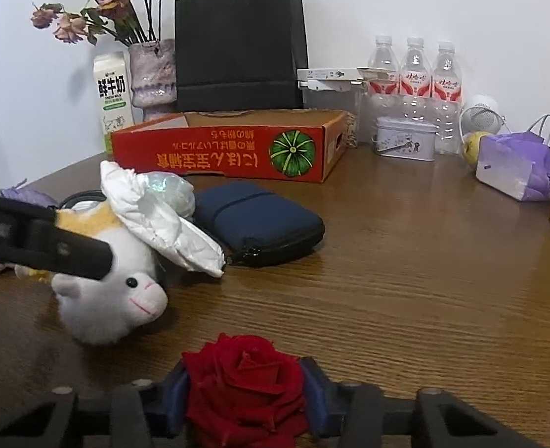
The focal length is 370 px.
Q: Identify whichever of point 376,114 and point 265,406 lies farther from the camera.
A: Point 376,114
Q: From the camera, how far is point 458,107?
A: 0.612m
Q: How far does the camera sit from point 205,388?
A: 0.111m
